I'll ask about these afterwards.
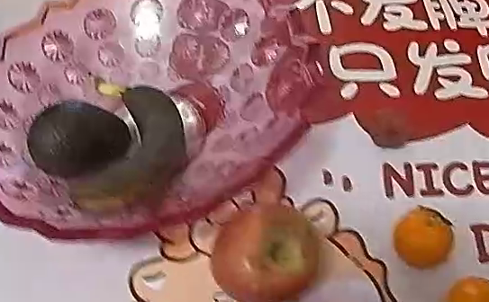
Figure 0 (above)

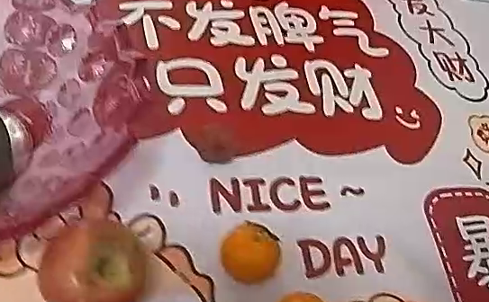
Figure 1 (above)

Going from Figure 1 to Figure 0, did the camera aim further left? yes
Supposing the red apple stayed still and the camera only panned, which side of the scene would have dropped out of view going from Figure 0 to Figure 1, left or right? left
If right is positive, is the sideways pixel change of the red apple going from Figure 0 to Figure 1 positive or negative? negative
